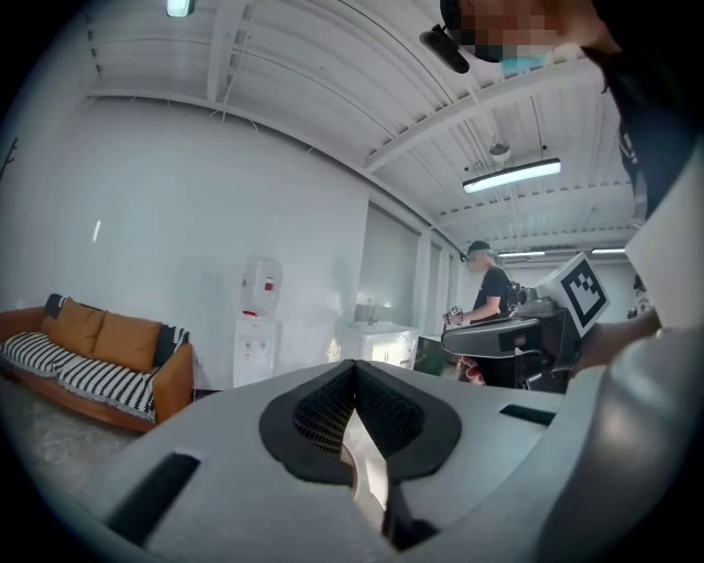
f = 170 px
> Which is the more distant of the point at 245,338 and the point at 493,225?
The point at 493,225.
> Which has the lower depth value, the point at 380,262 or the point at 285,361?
The point at 285,361.
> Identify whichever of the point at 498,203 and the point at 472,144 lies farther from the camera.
The point at 498,203.
